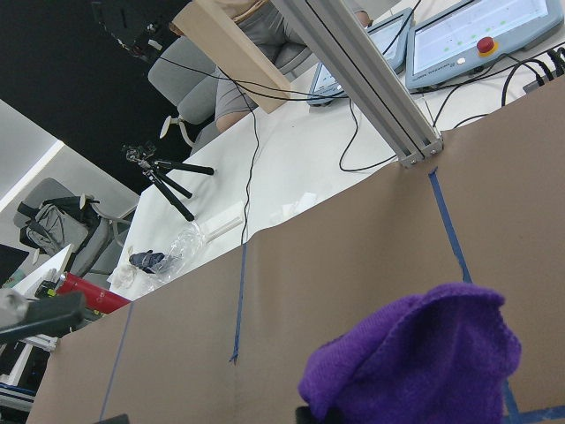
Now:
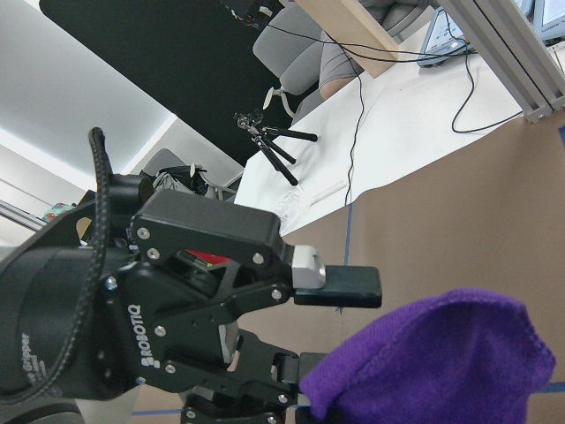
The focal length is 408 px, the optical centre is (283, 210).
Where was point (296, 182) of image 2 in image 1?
[192, 217]
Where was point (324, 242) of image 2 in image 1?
[219, 285]
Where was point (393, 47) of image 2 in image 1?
[285, 85]
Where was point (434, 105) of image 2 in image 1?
[323, 143]
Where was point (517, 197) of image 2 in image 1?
[396, 239]
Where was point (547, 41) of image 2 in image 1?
[418, 89]
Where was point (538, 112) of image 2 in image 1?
[410, 158]
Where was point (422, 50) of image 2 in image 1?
[311, 90]
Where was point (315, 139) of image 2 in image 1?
[212, 172]
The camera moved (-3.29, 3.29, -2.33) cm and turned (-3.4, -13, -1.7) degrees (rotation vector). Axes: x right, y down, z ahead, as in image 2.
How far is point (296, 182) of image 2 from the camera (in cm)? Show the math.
Same point in image 1: (192, 217)
Lens distortion: small
Without the rotation = (192, 217) rotated by (3.4, 13, 1.7) degrees = (286, 192)
Shift in x = 286 - 296 = -10 px
Pixels from centre = 286 - 283 = 3 px
Depth = (focal length × move right - pixels from centre × move ahead) / shift = (408 × (-3.29) - 3 × (-2.33)) / (-10) = (-1342.32 - (-6.99)) / (-10) = -1335.33 / (-10) = 133.5 cm
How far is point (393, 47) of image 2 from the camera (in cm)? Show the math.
Same point in image 1: (285, 85)
Lens distortion: small
Without the rotation = (285, 85) rotated by (3.4, 13, 1.7) degrees = (385, 55)
Shift in x = 385 - 393 = -8 px, too small to triangulate
Estimated depth ≈ 125.2 cm
